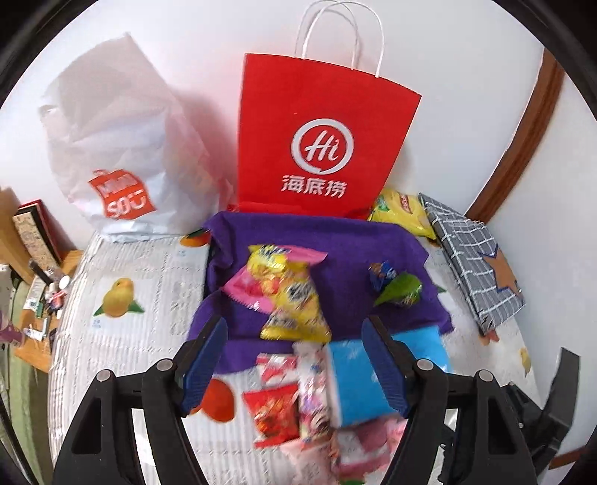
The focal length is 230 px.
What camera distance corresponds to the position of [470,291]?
33.3 cm

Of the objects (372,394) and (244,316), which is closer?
(372,394)

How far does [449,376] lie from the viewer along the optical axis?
0.213 feet

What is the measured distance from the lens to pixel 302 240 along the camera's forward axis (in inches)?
14.66

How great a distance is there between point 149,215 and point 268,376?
26.2 cm

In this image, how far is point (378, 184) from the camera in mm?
330

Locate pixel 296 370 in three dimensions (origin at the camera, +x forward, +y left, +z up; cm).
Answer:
(21.7, -0.2, -11.5)

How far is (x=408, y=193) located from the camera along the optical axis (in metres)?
0.50

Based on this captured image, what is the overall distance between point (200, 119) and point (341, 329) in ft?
1.27

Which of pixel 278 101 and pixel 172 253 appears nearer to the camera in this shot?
pixel 278 101

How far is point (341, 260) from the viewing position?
0.36 m

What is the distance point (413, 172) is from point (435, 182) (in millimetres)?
87

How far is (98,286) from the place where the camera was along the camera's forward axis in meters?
0.25

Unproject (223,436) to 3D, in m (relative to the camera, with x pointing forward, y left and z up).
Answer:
(0.181, 0.075, -0.187)

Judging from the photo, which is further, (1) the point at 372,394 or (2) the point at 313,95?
(2) the point at 313,95

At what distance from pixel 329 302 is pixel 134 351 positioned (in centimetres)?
26.7

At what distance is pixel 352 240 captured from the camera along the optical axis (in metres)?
0.39
